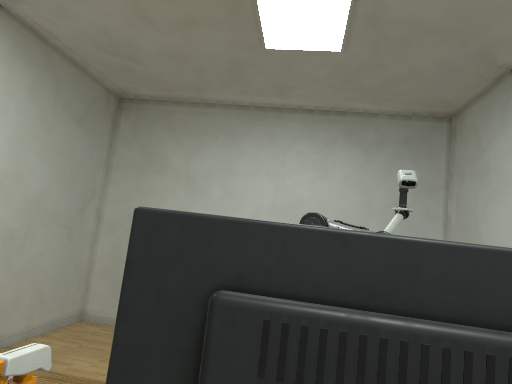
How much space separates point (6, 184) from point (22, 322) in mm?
1238

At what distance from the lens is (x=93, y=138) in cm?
364.7

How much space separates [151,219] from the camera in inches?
12.51

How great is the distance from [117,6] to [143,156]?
72.66 inches

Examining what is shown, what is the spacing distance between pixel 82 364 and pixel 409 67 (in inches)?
136.59

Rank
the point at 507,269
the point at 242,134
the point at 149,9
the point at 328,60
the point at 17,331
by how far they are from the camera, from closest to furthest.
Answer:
the point at 507,269
the point at 149,9
the point at 328,60
the point at 17,331
the point at 242,134

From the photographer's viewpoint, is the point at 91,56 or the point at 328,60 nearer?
the point at 328,60

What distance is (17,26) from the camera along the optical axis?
2606 mm

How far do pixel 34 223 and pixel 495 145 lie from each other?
3891 millimetres

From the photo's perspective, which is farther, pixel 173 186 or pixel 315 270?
pixel 173 186

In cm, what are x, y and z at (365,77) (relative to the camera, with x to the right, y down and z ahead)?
(94.0, -98.3, 288.2)

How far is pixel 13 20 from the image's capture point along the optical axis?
2.57m

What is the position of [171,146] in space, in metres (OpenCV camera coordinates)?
(-0.976, -0.525, 3.878)

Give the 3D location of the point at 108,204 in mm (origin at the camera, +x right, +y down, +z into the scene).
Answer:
(-1704, 144, 3881)

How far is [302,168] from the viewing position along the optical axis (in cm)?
363.8

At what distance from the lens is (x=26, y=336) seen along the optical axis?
298.2 cm

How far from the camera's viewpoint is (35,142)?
9.467 ft

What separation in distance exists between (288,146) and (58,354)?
285.8cm

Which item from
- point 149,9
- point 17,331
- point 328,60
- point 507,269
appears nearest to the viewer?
point 507,269

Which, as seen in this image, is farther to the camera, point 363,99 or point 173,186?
point 173,186

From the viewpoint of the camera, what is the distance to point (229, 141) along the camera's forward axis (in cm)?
379.2

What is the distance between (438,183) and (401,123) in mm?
728

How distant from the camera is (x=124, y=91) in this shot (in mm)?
3844
